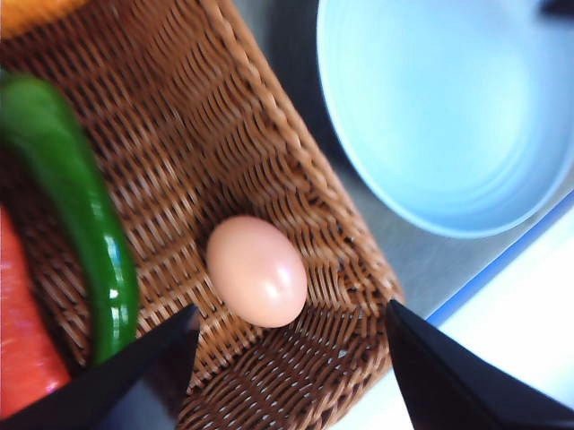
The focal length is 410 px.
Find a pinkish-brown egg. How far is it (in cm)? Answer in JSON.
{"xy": [256, 268], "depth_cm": 19.3}
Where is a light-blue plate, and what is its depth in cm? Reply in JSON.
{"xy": [449, 93], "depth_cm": 30.5}
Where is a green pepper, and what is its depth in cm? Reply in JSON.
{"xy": [40, 130], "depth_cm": 17.0}
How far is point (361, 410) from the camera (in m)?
0.254
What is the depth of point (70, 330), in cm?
19.4
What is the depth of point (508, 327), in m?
0.306
